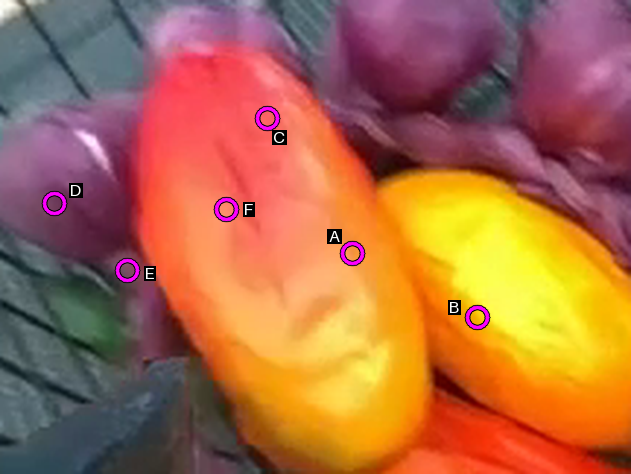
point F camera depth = 227 mm
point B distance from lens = 234 mm
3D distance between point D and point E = 28 mm
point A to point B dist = 37 mm
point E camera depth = 277 mm
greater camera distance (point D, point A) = Point D
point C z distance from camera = 243 mm
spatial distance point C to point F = 29 mm
